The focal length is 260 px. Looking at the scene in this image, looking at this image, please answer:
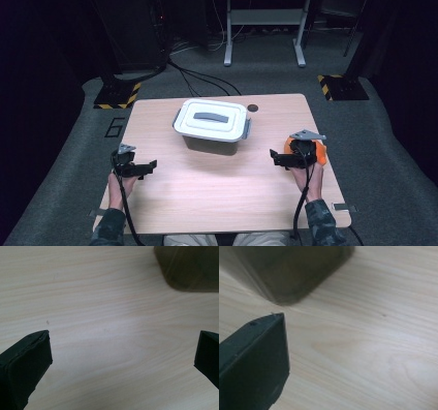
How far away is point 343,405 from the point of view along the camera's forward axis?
0.224 m

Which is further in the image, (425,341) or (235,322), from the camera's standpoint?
(235,322)

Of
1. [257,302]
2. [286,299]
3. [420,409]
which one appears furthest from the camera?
[257,302]

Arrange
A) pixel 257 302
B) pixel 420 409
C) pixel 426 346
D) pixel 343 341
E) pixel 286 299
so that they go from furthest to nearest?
pixel 257 302, pixel 286 299, pixel 343 341, pixel 426 346, pixel 420 409

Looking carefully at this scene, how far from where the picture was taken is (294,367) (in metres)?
0.253

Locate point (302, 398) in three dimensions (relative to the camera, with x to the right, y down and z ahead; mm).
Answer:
(-19, 59, 235)

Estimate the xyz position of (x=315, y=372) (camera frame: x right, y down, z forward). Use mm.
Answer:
(-10, 39, 246)

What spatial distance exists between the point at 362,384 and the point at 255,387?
164 millimetres

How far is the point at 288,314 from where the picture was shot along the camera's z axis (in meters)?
0.287

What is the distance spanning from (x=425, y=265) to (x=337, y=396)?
0.177m

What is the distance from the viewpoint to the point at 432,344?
235 mm

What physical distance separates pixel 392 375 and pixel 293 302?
0.131 metres

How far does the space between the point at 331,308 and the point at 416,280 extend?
0.100m

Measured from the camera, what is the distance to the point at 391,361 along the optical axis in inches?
9.27

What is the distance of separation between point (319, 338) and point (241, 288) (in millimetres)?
119

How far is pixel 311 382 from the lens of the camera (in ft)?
0.791

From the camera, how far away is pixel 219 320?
30.1cm

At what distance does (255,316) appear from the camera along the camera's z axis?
0.965ft

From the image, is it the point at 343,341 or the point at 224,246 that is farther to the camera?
the point at 343,341

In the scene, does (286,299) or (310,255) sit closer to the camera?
(310,255)

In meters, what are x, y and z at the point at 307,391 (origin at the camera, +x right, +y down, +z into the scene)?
(-0.016, 0.054, 0.238)

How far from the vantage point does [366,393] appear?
0.738ft

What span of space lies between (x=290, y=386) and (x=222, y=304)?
0.132m
